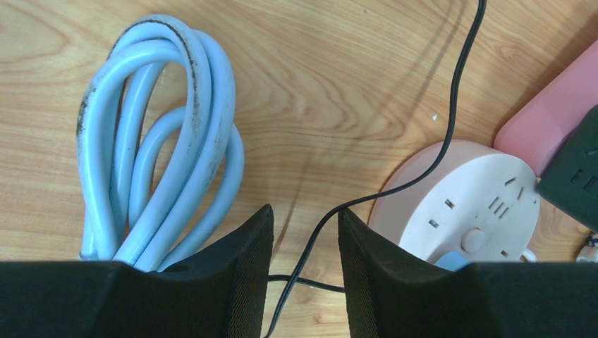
> Are the gripper fingertips closer than 4 cm to the round white socket hub?
Nope
> from the fingertips, is the plug near (568, 186) under 30 cm away
Yep
